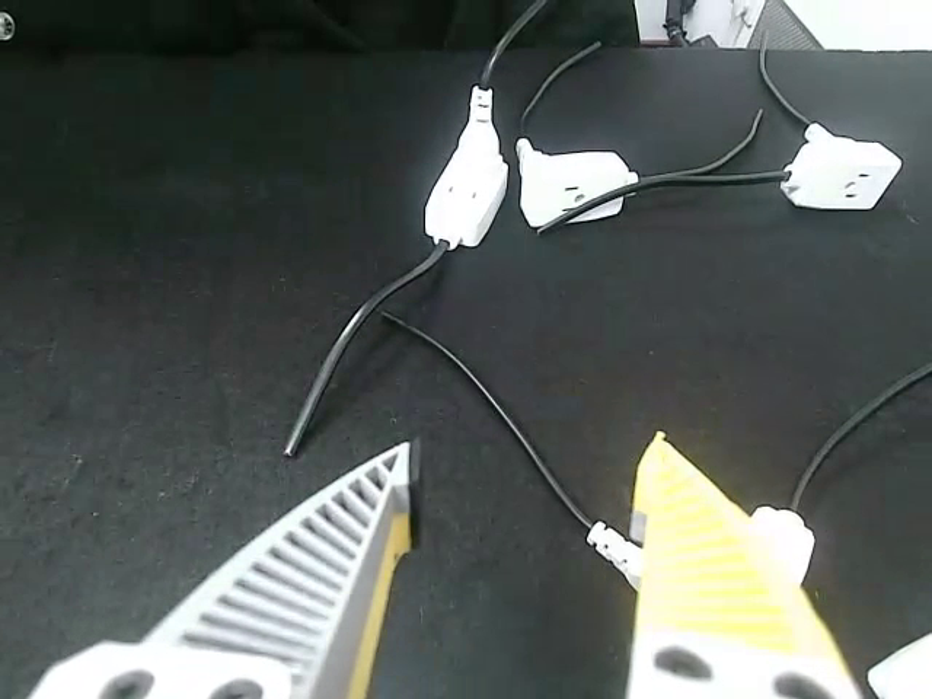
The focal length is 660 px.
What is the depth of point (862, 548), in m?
0.235
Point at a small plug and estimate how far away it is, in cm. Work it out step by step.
Location: (839, 174)
Edges: (793, 161), (885, 189)
Span in pixels = √((885 - 793)² + (189 - 161)²) = 96 px
Actual span ≈ 4.8 cm
Distance from the camera = focal length · actual span / span in pixels = 660 · 4.8 / 96 = 33.0 cm
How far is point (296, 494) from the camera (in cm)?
24.1
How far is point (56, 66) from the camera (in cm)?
39.5
